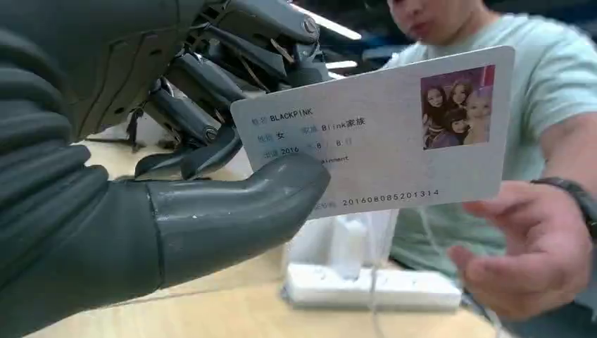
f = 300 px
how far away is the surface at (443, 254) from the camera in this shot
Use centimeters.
57.6 centimetres
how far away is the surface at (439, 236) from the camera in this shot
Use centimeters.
57.9 centimetres
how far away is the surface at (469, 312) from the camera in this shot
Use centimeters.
39.1 centimetres
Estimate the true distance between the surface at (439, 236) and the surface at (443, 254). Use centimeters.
3.5 centimetres
